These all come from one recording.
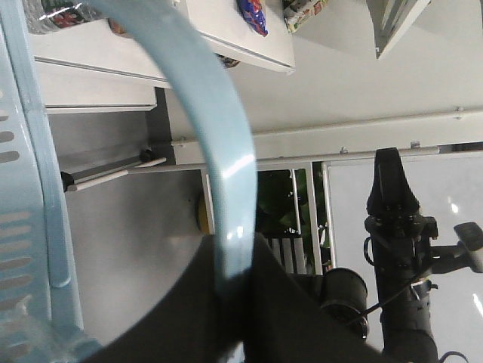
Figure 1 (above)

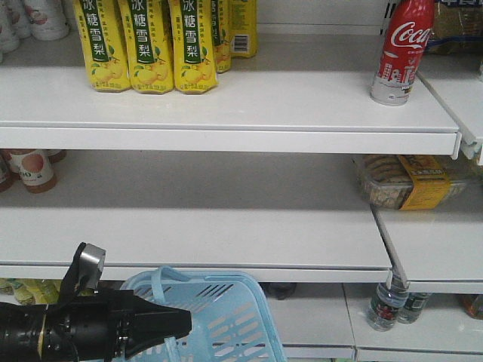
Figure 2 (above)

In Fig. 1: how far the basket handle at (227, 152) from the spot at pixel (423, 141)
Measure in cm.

145.9 cm

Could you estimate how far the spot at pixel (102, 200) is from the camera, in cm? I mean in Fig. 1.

142.5 cm

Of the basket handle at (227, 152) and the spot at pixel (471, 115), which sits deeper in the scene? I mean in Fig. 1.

The spot at pixel (471, 115)

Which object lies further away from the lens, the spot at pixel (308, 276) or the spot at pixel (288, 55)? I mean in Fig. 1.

The spot at pixel (288, 55)

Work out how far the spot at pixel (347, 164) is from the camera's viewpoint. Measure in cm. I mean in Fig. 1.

120.1 cm

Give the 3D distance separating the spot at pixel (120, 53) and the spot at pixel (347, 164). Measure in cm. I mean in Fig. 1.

75.9 cm

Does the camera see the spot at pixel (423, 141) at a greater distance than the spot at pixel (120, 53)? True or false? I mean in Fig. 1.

True

